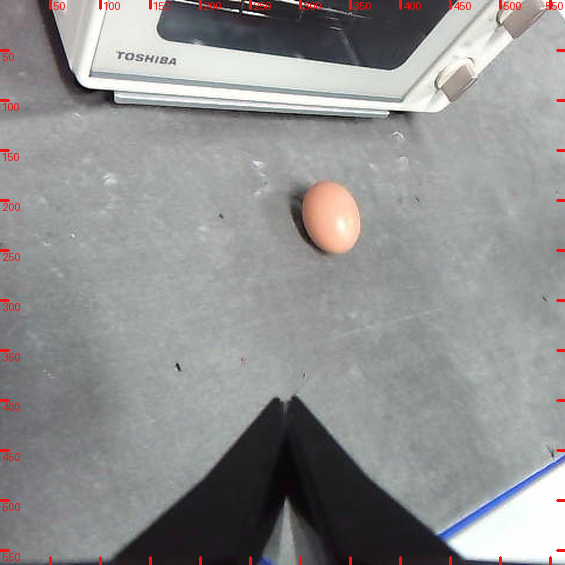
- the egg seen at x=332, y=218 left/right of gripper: Right
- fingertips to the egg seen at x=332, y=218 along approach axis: 28.8 centimeters
